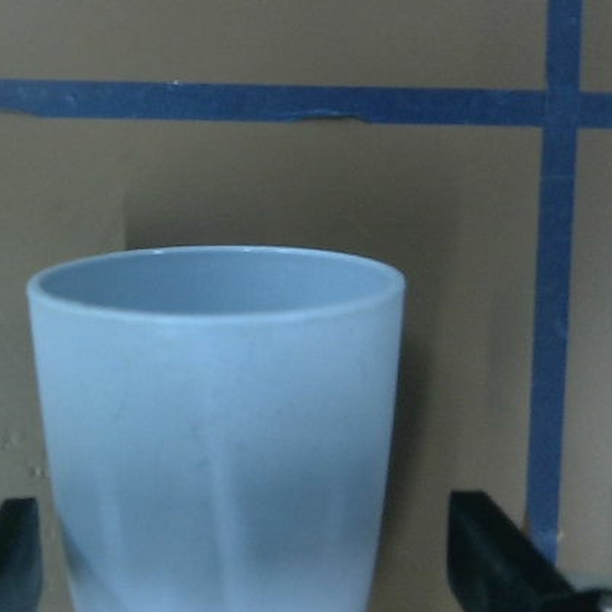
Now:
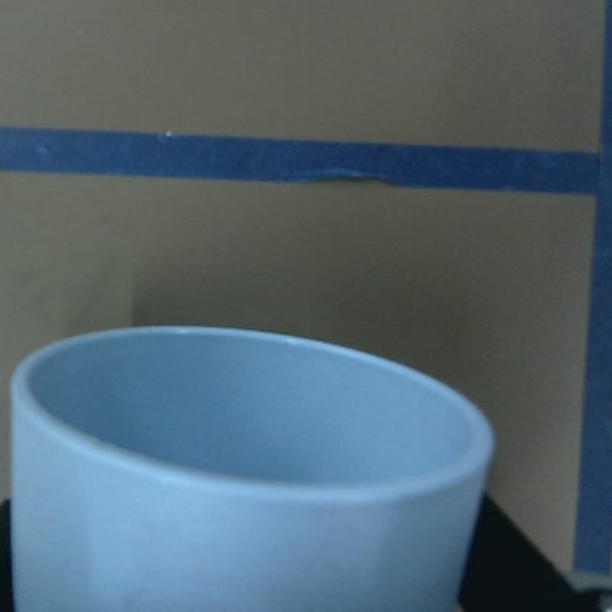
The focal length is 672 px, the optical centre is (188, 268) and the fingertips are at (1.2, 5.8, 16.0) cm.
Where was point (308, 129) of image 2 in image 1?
[295, 76]
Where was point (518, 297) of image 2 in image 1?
[477, 216]
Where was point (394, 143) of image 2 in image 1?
[368, 87]
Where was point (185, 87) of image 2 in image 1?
[189, 43]
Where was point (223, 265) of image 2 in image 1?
[225, 194]
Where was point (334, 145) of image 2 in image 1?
[317, 89]
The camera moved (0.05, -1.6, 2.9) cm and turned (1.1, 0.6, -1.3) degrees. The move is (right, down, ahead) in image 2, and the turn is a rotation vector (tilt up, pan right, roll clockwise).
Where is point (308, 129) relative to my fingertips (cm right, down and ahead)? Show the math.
In image 1: (295, 76)
Lens distortion: small
Without the rotation = (295, 76) rotated by (-1.1, -0.6, 1.3) degrees = (291, 93)
Disparity in y = 93 - 129 = -36 px
Pixels from centre = 93 - 268 = -175 px
Depth = (focal length * move down - pixels from centre * move ahead) / disparity = (672 * (-1.6) - (-175) * 2.9) / (-36) = (-1075.2 - (-507.5)) / (-36) = -567.7 / (-36) = 15.8 cm
Right of the camera = (x - centre x) * depth / focal length = (308 - 188) * 15.8 / 672 = 2.8 cm
Down from the camera = (y - centre y) * depth / focal length = (129 - 268) * 15.8 / 672 = -3.3 cm
From the fingertips = (right, down, depth) - fingertips = (2.8, -3.3, 15.8) - (1.2, 5.8, 16.0) = (1.6, -9.1, -0.2) cm
Is that point where the fingertips would close? no
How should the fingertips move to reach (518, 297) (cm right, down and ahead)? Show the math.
In image 1: (477, 216)
Lens distortion: small
Without the rotation = (477, 216) rotated by (-1.1, -0.6, 1.3) degrees = (469, 236)
Disparity in y = 236 - 297 = -61 px
Pixels from centre = 236 - 268 = -32 px
Depth = (focal length * move down - pixels from centre * move ahead) / disparity = (672 * (-1.6) - (-32) * 2.9) / (-61) = (-1075.2 - (-92.8)) / (-61) = -982.4 / (-61) = 16.1 cm
Right of the camera = (x - centre x) * depth / focal length = (518 - 188) * 16.1 / 672 = 7.9 cm
Down from the camera = (y - centre y) * depth / focal length = (297 - 268) * 16.1 / 672 = 0.7 cm
From the fingertips = (right, down, depth) - fingertips = (7.9, 0.7, 16.1) - (1.2, 5.8, 16.0) = (6.7, -5.1, 0.1) cm
Is that point where the fingertips would close? no
